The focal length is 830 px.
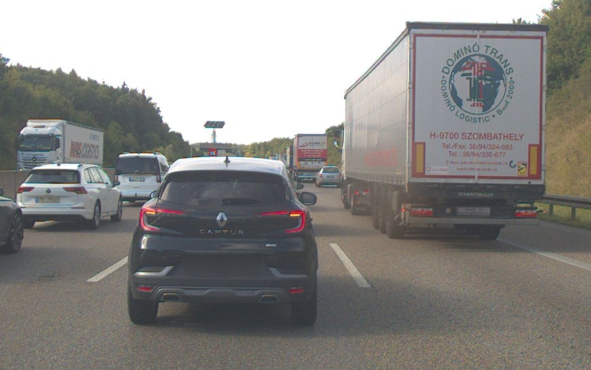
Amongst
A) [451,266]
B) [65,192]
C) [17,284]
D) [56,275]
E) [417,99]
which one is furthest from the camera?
[65,192]

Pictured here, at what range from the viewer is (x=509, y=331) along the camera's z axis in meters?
7.82

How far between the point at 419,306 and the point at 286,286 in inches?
96.3

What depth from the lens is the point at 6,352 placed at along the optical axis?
6608mm

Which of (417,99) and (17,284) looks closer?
(17,284)

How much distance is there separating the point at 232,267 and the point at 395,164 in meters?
10.0

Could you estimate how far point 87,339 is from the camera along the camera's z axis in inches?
284

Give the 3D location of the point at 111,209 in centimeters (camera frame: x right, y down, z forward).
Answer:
(-454, 57, 2052)

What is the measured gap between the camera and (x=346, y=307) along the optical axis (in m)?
9.03

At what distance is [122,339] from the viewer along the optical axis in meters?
7.22

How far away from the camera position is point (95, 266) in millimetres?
12378

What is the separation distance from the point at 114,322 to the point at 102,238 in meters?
9.50

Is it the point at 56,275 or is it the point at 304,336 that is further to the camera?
the point at 56,275

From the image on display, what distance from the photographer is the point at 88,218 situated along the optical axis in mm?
18555

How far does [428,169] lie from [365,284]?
4.67 meters

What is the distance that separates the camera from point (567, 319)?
8564 mm

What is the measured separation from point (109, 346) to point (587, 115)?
43249 millimetres

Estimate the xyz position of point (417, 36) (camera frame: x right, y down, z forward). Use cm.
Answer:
(219, -255, 1488)

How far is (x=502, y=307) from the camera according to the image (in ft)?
29.9

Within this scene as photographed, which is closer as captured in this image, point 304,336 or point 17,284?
point 304,336

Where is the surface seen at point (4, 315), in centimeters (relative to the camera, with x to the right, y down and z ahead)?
(-285, 122, 816)

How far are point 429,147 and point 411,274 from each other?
3.52 meters

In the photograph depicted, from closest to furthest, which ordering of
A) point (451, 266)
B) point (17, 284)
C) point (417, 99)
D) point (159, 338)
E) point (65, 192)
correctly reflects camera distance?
point (159, 338), point (17, 284), point (451, 266), point (417, 99), point (65, 192)
